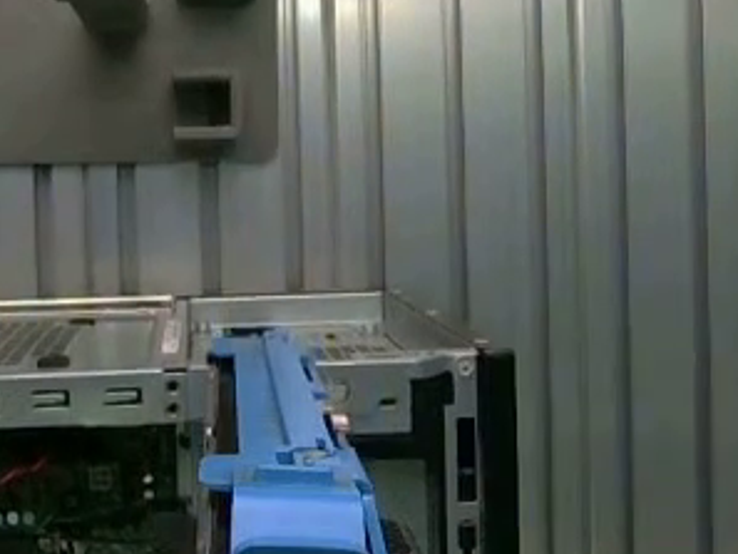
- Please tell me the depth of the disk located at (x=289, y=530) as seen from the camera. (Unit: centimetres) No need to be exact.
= 13
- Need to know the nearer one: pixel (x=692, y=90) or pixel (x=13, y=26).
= pixel (x=13, y=26)
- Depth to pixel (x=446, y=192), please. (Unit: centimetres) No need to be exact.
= 48
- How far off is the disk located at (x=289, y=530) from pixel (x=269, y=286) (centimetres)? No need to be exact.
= 35
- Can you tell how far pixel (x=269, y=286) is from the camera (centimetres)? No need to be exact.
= 47
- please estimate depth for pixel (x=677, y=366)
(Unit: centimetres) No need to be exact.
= 51
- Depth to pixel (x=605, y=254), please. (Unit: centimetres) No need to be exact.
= 50
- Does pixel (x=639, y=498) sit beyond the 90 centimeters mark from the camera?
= No
